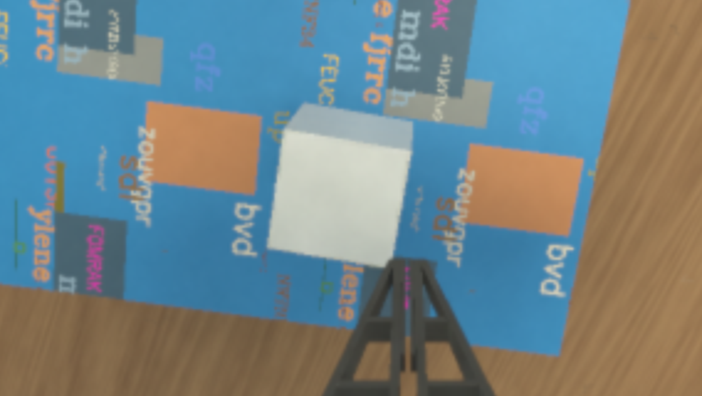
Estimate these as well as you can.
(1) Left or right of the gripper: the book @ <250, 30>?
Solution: Left.
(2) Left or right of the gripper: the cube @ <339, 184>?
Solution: Left.
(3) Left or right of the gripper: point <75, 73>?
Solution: Left.
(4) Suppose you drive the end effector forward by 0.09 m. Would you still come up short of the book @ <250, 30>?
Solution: no
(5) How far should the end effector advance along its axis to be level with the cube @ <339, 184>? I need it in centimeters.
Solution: The cube @ <339, 184>: 1.9 cm.
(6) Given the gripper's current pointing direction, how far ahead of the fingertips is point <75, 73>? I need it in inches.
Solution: About 2.3 in.
